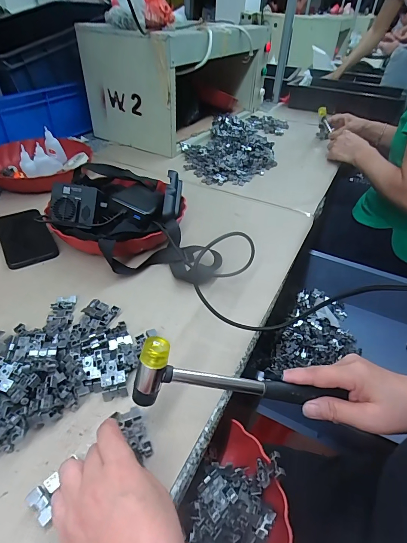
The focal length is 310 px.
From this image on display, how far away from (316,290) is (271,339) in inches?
9.08

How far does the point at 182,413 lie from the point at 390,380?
206 mm

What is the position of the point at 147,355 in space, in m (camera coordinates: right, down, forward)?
(-0.048, 0.072, 0.269)

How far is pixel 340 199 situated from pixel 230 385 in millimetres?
871

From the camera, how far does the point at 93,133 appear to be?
3.334 ft

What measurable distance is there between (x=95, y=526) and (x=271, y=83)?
1.71 m

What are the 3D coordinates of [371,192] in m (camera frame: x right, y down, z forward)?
(0.475, -0.224, 0.889)

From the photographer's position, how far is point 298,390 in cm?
30.3

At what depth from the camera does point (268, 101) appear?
4.841 ft

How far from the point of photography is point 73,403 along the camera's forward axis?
1.098ft

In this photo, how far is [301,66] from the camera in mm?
1764

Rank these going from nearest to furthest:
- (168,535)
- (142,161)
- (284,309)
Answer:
(168,535) → (284,309) → (142,161)

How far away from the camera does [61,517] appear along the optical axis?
9.04 inches

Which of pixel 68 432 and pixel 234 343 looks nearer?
pixel 68 432

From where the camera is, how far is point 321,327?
745 mm

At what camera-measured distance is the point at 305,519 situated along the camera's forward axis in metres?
0.32

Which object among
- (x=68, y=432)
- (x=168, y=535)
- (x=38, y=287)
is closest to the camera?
(x=168, y=535)

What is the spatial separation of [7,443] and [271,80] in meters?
1.68

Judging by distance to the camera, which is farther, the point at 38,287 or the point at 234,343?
the point at 38,287

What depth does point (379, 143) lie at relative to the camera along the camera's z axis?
106.4cm

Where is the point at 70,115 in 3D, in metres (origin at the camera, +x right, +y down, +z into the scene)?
(-0.409, -0.478, 0.965)

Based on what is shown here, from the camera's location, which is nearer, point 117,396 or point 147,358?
point 147,358

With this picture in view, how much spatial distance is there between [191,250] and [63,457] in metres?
0.34
